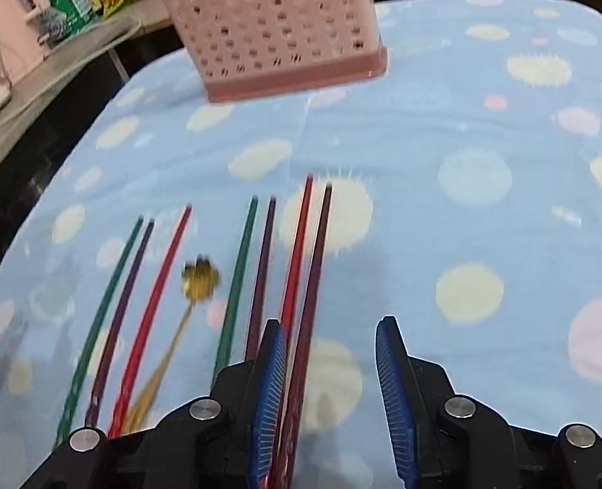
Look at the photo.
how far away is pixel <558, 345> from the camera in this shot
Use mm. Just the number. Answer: 157
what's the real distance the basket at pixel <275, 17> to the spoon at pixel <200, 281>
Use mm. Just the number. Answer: 226
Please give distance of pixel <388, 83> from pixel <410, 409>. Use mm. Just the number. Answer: 305
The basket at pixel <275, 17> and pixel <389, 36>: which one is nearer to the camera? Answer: basket at pixel <275, 17>
